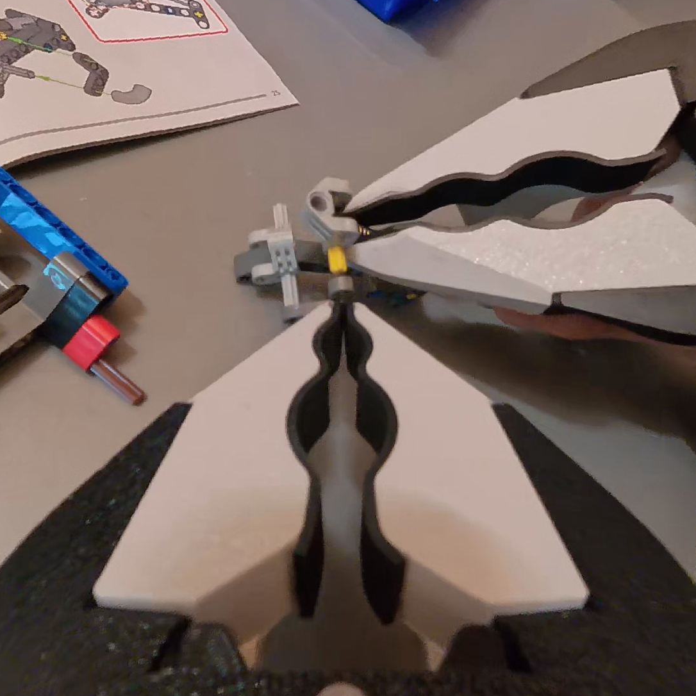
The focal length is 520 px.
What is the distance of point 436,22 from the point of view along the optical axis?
0.304 metres

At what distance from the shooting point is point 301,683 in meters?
0.051

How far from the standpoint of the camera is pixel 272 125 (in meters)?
0.217

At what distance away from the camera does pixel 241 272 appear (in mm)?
174

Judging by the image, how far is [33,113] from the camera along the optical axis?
0.167m

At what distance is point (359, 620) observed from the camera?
0.475ft

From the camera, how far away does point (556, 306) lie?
0.458 feet

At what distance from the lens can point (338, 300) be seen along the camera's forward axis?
0.487ft

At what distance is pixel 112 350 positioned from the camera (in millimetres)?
151
